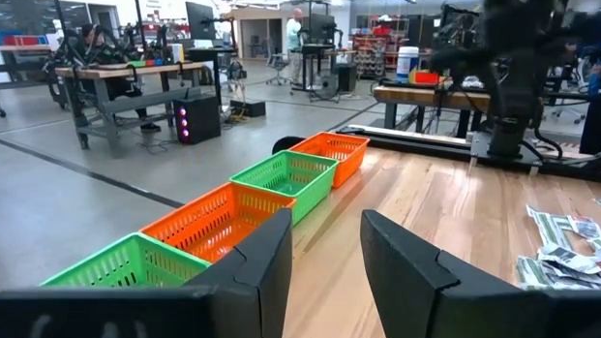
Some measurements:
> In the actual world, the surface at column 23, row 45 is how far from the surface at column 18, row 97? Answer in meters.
0.96
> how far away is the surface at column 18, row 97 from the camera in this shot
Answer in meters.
5.19
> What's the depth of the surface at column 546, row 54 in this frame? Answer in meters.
0.34
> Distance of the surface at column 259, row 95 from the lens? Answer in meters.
5.39
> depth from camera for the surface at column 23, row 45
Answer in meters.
4.73
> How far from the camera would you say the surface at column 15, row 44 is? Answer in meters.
4.66
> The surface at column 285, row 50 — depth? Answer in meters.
5.63
